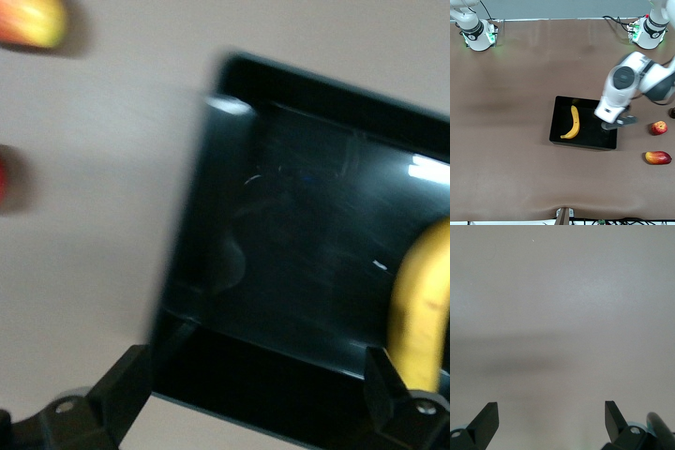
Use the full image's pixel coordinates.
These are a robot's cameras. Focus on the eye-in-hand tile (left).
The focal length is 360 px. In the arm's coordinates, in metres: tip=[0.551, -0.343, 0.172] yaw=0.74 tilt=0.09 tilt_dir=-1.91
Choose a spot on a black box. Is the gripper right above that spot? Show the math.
Black box: pixel (297, 225)
Spot straight below the gripper: (285, 270)
Gap right in the picture ≈ 0.012 m
Gap up in the picture ≈ 0.042 m
Picture right, in the arm's axes = (cos(yaw), sin(yaw)) = (cos(0.74), sin(0.74)) = (0.738, 0.674)
Picture up, in the arm's axes = (-sin(yaw), cos(yaw)) = (-0.674, 0.738)
Move = gap right × picture right + gap up × picture up = 0.012 × (0.738, 0.674) + 0.042 × (-0.674, 0.738) = (-0.019, 0.039) m
Target = tip + move = (0.551, -0.343) + (-0.019, 0.039) = (0.532, -0.304) m
Length of the move = √((-0.019)² + 0.039²) = 0.043 m
Lined up (within 0.02 m)? 0.043 ≥ 0.02, so no
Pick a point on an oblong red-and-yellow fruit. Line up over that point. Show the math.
Oblong red-and-yellow fruit: pixel (20, 20)
Spot straight below the gripper: (285, 270)
Gap right in the picture ≈ -0.202 m
Gap up in the picture ≈ 0.212 m
Picture right, in the arm's axes = (cos(yaw), sin(yaw)) = (cos(0.74), sin(0.74)) = (0.738, 0.674)
Picture up, in the arm's axes = (-sin(yaw), cos(yaw)) = (-0.674, 0.738)
Move = gap right × picture right + gap up × picture up = -0.202 × (0.738, 0.674) + 0.212 × (-0.674, 0.738) = (-0.292, 0.020) m
Target = tip + move = (0.551, -0.343) + (-0.292, 0.020) = (0.259, -0.323) m
Length of the move = √((-0.292)² + 0.020²) = 0.293 m
Lined up before moving (within 0.02 m)? 0.293 ≥ 0.02, so no
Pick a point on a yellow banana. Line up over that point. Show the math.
Yellow banana: pixel (432, 291)
Spot straight below the gripper: (285, 270)
Gap right in the picture ≈ 0.121 m
Gap up in the picture ≈ -0.007 m
Picture right, in the arm's axes = (cos(yaw), sin(yaw)) = (cos(0.74), sin(0.74)) = (0.738, 0.674)
Picture up, in the arm's axes = (-sin(yaw), cos(yaw)) = (-0.674, 0.738)
Move = gap right × picture right + gap up × picture up = 0.121 × (0.738, 0.674) + (-0.007) × (-0.674, 0.738) = (0.094, 0.076) m
Target = tip + move = (0.551, -0.343) + (0.094, 0.076) = (0.645, -0.267) m
Length of the move = √(0.094² + 0.076²) = 0.121 m
Lined up before moving (within 0.02 m)? 0.121 ≥ 0.02, so no
